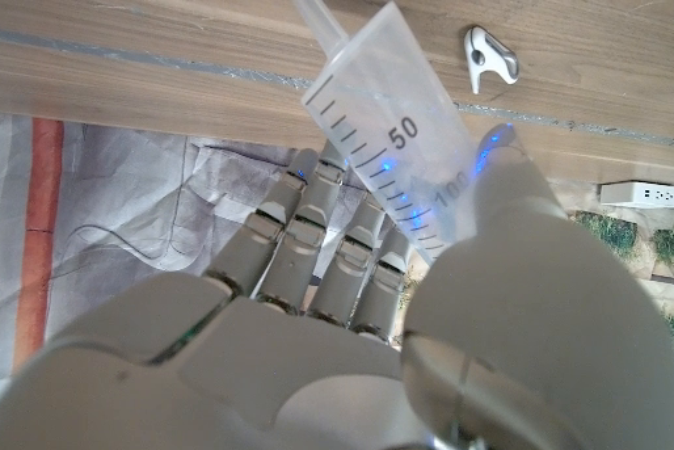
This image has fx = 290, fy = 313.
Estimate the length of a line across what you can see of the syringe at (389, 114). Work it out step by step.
True size ≈ 4.0 cm
Edges: (336, 146), (440, 85)
Apparent size = √((440 − 336)² + (146 − 85)²) = 121 px
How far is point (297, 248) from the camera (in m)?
0.114
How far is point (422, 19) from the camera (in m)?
0.204
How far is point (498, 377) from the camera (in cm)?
4.3
